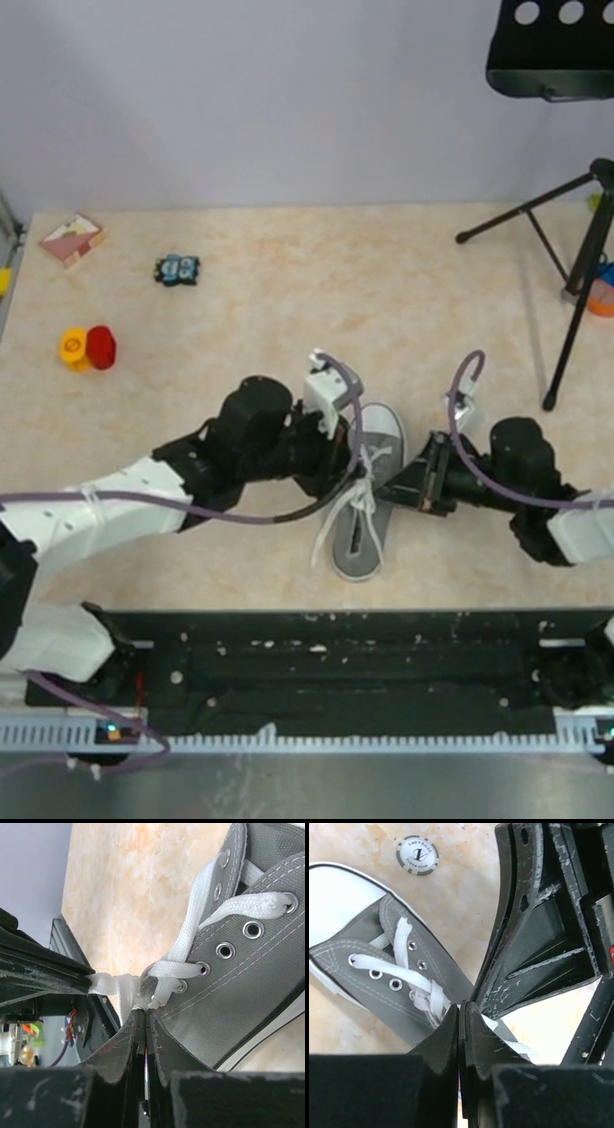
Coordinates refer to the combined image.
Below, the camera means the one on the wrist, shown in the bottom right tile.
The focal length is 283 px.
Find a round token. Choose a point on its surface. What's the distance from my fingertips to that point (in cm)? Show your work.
Where the fingertips would meet: pixel (464, 1009), depth ≈ 14.9 cm
Round token: pixel (417, 853), depth ≈ 26.6 cm
Ahead = object depth − fingertip depth = 26.6 − 14.9 = 11.7 cm
Right of the fingertips ≈ -4.4 cm
Down from the fingertips ≈ -13.2 cm
Straight-line distance = √(ahead² + right² + down²) = √(11.7² + (-4.4)² + (-13.2)²) = 18.2 cm
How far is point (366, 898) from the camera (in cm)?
20.5
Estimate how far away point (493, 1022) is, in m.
0.189
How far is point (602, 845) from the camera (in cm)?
13.1
